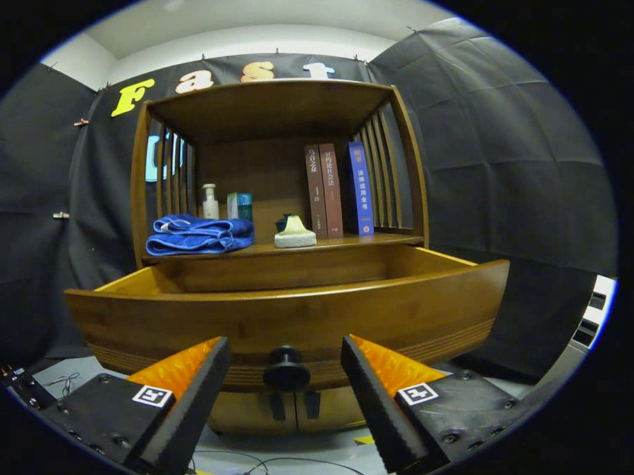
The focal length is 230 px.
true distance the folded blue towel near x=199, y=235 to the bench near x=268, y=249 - 12.3 cm
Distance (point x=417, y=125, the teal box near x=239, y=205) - 99.4 cm
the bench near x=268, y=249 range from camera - 38.1 cm
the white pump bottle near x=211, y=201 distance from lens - 56.4 cm
